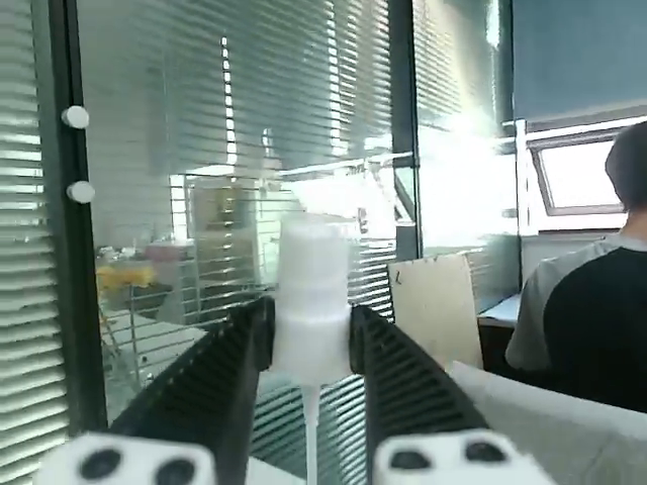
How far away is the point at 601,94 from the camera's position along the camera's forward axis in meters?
1.724

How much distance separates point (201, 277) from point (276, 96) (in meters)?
0.377

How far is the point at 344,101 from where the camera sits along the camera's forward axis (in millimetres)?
1033

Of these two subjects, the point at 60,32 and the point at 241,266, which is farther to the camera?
the point at 241,266

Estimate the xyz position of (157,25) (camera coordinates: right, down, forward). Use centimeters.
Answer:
(-26.0, -32.3, 67.9)

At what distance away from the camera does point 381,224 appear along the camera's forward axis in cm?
117.6

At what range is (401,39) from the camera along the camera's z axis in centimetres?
121.4

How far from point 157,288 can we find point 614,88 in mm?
1768

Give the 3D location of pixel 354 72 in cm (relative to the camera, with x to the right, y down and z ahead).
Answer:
(5.1, -39.7, 106.2)

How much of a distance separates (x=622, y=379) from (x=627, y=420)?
17.59 inches

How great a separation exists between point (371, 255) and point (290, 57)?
501mm

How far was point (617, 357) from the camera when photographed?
78.5 cm

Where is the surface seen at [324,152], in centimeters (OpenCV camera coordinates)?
(-1.8, -19.7, 98.6)

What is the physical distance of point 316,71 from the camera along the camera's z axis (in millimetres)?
960

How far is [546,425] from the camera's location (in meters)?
0.462

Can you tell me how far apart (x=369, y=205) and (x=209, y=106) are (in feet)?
1.624

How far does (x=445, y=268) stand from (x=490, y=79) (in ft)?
2.797

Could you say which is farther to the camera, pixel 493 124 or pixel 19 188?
pixel 493 124

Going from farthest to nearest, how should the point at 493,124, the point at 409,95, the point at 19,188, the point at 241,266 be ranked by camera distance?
the point at 493,124
the point at 409,95
the point at 241,266
the point at 19,188

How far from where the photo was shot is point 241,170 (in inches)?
32.02

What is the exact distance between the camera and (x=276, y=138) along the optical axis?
0.882 metres

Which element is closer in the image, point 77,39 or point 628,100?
point 77,39

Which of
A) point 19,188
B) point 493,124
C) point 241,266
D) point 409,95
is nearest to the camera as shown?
point 19,188
